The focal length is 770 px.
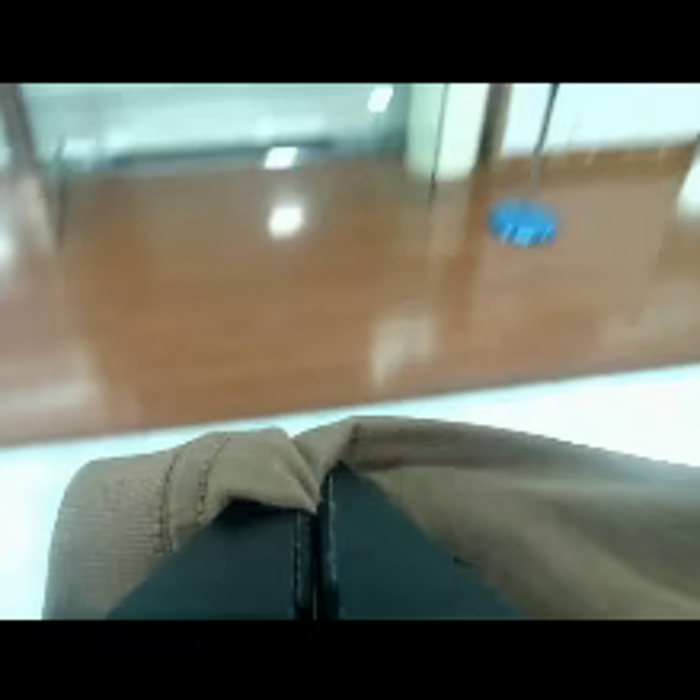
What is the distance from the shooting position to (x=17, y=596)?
731 millimetres

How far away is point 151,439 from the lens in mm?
901

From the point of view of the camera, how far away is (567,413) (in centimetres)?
95.3

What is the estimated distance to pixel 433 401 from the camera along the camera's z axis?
977mm

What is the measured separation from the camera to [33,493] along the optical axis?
83.0 cm

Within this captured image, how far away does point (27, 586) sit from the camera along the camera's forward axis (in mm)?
741

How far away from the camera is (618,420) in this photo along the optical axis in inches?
37.24

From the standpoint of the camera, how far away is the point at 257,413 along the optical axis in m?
0.942
